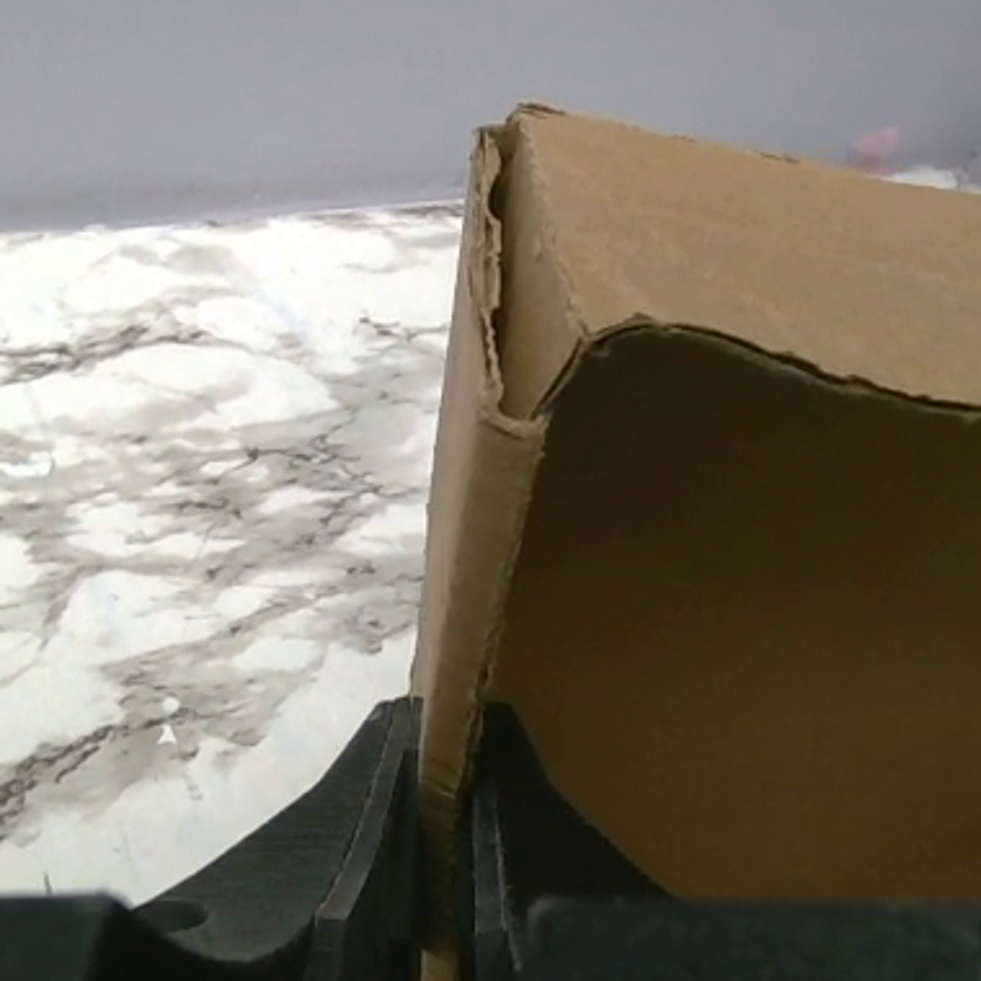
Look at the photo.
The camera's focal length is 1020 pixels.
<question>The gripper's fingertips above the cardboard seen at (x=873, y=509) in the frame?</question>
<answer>No.</answer>
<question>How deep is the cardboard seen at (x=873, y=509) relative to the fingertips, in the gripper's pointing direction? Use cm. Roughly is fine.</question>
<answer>Around 4 cm.</answer>
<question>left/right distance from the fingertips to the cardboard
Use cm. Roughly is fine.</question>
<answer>Right by 7 cm.</answer>
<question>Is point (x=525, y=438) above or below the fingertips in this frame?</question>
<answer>Above.</answer>
